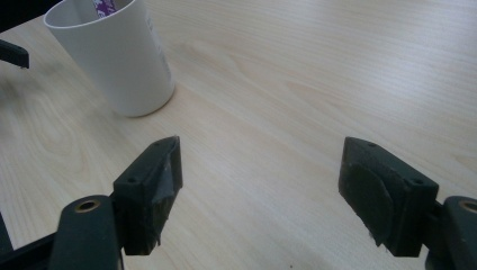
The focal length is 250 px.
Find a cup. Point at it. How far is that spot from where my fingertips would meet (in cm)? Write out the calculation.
Where the fingertips would meet: at (257, 149), depth ≈ 11.2 cm
Cup: at (111, 43), depth ≈ 18.4 cm
Forward = object depth − fingertip depth = 18.4 − 11.2 = 7.2 cm
Right of the fingertips ≈ -10.4 cm
Down from the fingertips ≈ -7.6 cm
Distance = √(forward² + right² + down²) = √(7.2² + (-10.4)² + (-7.6)²) = 14.8 cm
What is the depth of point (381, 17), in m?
0.30
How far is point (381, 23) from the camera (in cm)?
29.0
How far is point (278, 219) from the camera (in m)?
0.16
